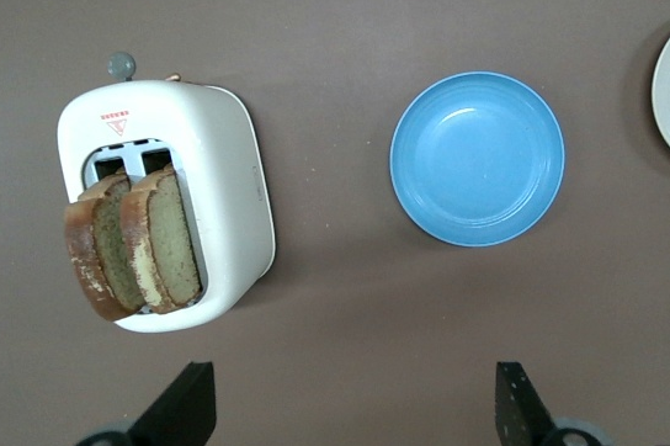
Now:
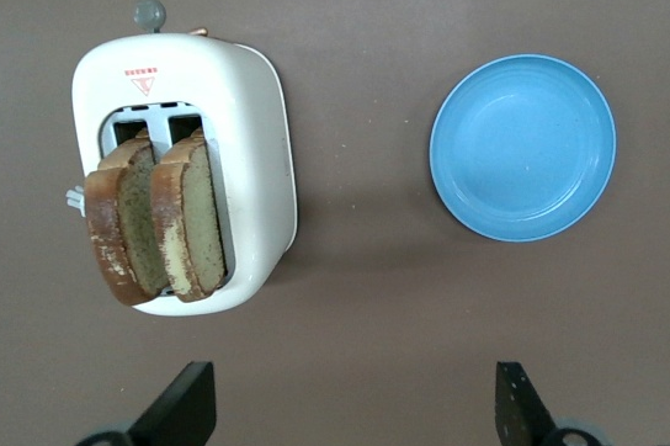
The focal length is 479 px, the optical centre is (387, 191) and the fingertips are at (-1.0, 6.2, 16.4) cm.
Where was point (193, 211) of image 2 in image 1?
[162, 232]
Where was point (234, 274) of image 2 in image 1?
[208, 288]
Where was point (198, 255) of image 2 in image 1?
[168, 270]
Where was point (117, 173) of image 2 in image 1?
[93, 202]
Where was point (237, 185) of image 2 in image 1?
[204, 208]
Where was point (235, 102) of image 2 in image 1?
[199, 136]
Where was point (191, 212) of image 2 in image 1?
[159, 232]
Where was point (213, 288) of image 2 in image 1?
[186, 301]
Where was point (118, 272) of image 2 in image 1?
[97, 289]
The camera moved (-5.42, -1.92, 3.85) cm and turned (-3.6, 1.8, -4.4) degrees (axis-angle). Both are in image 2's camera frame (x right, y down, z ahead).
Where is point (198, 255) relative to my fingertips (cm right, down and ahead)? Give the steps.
In image 1: (168, 270)
Lens distortion: small
With the camera's turn undone = (168, 270) rotated by (3.6, -1.8, 4.4) degrees = (147, 223)
Parallax in x = 147 − 198 = -51 px
Pixels from centre = 147 − 387 = -240 px
Depth = (focal length × move right − pixels from centre × move ahead) / parallax = (479 × (-5.42) − (-240) × 3.85) / (-51) = (-2596.18 − (-924)) / (-51) = -1672.18 / (-51) = 32.8 cm
Right of the camera = (x − centre x) × depth / focal length = (198 − 387) × 32.8 / 479 = -12.9 cm
Down from the camera = (y − centre y) × depth / focal length = (255 − 191) × 32.8 / 479 = 4.4 cm
Offset = (right, down, depth) − fingertips = (-12.9, 4.4, 32.8) − (-1.0, 6.2, 16.4) = (-11.9, -1.8, 16.4) cm
Is that point where the fingertips would close? no
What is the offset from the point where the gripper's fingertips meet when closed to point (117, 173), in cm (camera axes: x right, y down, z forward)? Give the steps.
In image 1: (93, 202)
Lens distortion: small
With the camera's turn undone = (93, 202) rotated by (3.6, -1.8, 4.4) degrees = (72, 148)
Parallax in x = 72 − 117 = -45 px
Pixels from centre = 72 − 387 = -315 px
Depth = (focal length × move right − pixels from centre × move ahead) / parallax = (479 × (-5.42) − (-315) × 3.85) / (-45) = (-2596.18 − (-1212.75)) / (-45) = -1383.43 / (-45) = 30.7 cm
Right of the camera ≈ -17.5 cm
Down from the camera ≈ -1.2 cm
Offset = (right, down, depth) − fingertips = (-17.5, -1.2, 30.7) − (-1.0, 6.2, 16.4) = (-16.5, -7.4, 14.3) cm
Is that point where the fingertips would close? no
